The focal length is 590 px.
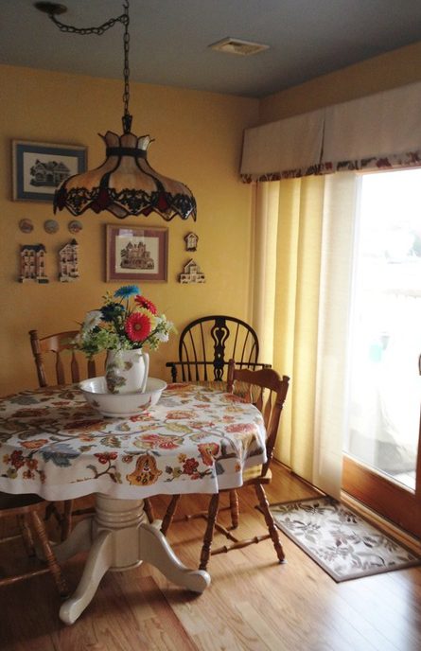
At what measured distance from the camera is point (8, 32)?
2895mm

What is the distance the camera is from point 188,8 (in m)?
2.57

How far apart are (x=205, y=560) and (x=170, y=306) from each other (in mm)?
1897

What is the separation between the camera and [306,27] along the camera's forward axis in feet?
9.12

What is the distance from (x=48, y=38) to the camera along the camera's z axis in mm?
2979

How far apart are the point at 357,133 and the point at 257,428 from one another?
1.68 meters

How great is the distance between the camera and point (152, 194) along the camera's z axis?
6.90 feet

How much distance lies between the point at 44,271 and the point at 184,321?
102 centimetres

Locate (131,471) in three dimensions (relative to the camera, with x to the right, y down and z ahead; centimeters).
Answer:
(-28, 52, 208)

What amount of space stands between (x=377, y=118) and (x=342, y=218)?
0.58 meters

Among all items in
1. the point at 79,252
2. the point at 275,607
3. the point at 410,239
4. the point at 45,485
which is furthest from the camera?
the point at 79,252

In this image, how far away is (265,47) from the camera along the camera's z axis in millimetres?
3049

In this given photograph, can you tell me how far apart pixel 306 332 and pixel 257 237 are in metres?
0.86

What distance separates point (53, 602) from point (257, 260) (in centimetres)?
259

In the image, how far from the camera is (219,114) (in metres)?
4.08

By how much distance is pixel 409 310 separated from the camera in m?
3.19

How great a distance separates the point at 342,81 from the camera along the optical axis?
3.40 meters

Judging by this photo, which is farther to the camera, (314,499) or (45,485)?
(314,499)

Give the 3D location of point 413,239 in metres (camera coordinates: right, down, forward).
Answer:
(1.09, -0.46, 3.16)

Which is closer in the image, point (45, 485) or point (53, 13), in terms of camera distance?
point (45, 485)

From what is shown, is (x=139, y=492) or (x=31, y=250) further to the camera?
(x=31, y=250)

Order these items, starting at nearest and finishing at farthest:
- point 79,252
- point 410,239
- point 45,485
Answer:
point 45,485
point 410,239
point 79,252

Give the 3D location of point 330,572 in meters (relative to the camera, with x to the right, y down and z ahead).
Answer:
(0.55, 1.14, 2.71)
